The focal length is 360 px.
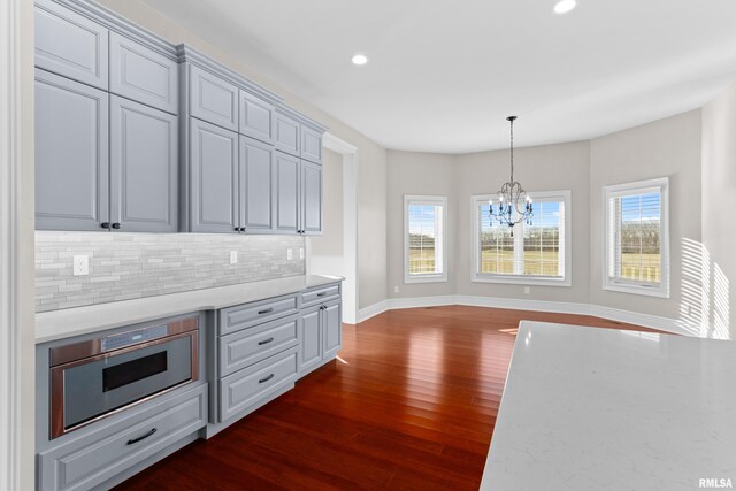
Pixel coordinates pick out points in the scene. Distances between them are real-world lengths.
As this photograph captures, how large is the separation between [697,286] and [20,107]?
660 cm

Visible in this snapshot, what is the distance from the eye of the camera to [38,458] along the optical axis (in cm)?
162

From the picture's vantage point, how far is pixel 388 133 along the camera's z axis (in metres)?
5.83

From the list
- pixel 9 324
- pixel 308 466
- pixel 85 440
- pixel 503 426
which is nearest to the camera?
pixel 503 426

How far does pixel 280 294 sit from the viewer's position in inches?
119

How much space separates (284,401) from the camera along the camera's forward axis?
3.04 meters

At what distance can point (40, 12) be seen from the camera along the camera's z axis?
1805mm

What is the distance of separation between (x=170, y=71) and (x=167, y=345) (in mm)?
1841

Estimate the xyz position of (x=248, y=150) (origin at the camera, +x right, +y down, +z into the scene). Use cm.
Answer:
(-103, -82, 306)

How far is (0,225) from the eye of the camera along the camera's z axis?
4.00 feet

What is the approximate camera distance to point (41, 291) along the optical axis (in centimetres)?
200

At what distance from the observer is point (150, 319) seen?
2061mm

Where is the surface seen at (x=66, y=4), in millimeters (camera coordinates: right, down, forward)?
(-1609, -1287, 1895)

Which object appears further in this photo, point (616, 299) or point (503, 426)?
point (616, 299)

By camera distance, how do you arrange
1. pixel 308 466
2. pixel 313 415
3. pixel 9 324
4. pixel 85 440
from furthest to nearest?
1. pixel 313 415
2. pixel 308 466
3. pixel 85 440
4. pixel 9 324

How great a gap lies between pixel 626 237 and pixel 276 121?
18.4 ft

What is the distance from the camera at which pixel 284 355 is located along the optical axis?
312cm

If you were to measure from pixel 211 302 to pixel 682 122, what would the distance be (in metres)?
6.28

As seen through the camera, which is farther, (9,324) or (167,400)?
(167,400)

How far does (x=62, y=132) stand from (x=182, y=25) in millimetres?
1561

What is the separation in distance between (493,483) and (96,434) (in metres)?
2.16

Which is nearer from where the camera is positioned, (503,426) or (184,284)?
(503,426)

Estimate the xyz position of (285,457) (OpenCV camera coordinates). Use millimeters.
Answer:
(-526, 1355, 2275)
